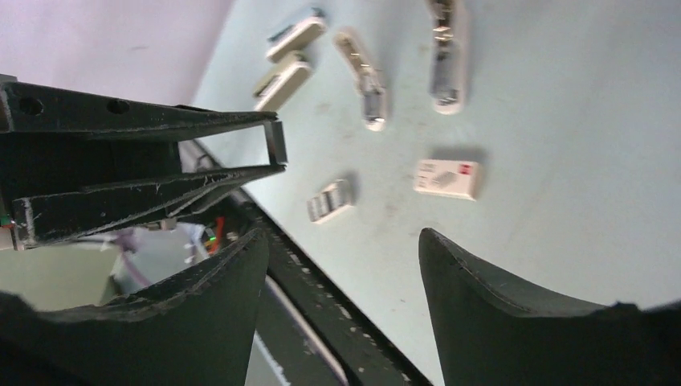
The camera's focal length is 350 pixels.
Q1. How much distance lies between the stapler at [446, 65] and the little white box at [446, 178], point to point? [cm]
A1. ~10.4 centimeters

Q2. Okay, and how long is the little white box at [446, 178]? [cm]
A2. ~5.6 centimeters

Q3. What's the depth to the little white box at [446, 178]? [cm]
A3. ~30.4 centimeters

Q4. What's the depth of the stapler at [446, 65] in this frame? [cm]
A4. ~31.4 centimeters

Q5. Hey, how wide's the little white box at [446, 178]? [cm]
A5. ~3.1 centimeters

